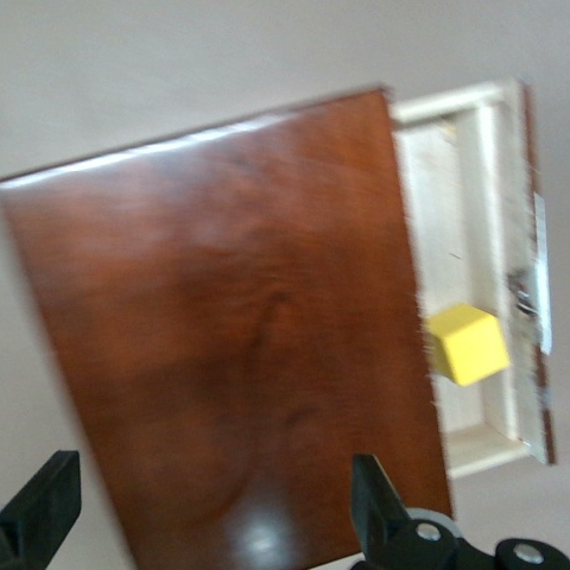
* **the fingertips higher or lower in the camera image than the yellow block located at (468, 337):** lower
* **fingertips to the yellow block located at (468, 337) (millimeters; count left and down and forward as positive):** (-199, -2, 227)
